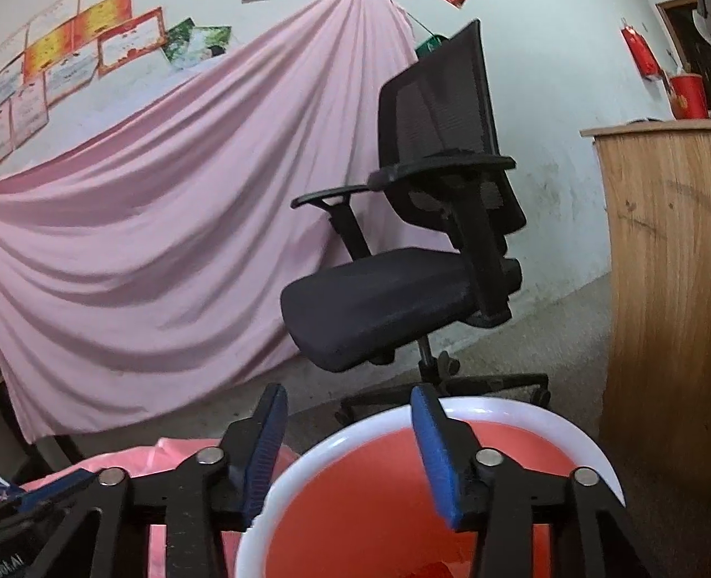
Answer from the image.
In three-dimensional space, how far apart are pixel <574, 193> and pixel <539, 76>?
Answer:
approximately 55.6 cm
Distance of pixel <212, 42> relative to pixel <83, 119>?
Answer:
approximately 51.7 cm
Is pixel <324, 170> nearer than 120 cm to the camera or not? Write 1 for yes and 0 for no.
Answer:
1
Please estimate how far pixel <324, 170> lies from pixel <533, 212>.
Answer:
approximately 86.8 cm
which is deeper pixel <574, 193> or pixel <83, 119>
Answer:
pixel <574, 193>
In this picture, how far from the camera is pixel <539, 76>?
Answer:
approximately 114.0 cm
